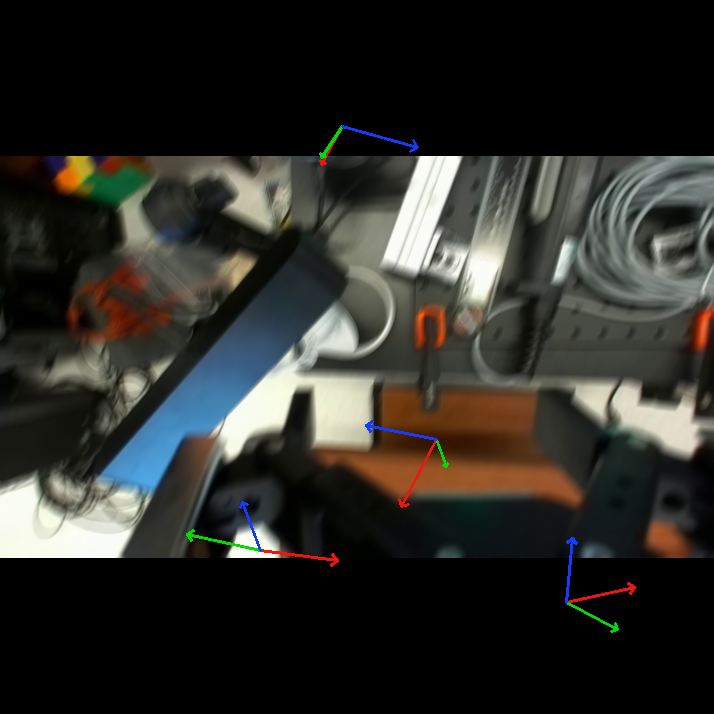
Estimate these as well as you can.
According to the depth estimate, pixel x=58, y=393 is 128.3 centimeters from the camera.
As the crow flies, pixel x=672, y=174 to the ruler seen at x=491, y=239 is 17.7 centimeters.
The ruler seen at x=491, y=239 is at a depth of 41.9 centimeters.
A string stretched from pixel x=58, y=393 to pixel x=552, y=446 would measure 152.0 centimeters.
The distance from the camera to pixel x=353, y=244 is 45.7 centimeters.
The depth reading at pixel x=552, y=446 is 14.3 centimeters.
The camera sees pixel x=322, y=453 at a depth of 46.9 centimeters.
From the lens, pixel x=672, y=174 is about 39.5 centimeters away.
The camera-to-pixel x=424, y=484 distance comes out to 44.9 centimeters.
